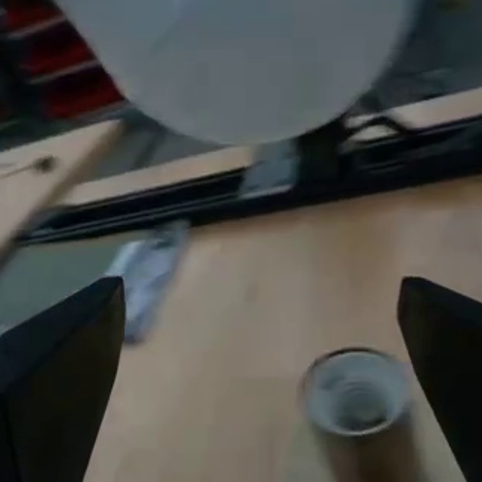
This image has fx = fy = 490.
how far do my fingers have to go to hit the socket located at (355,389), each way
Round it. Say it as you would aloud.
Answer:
two inches right, three inches down, two inches forward
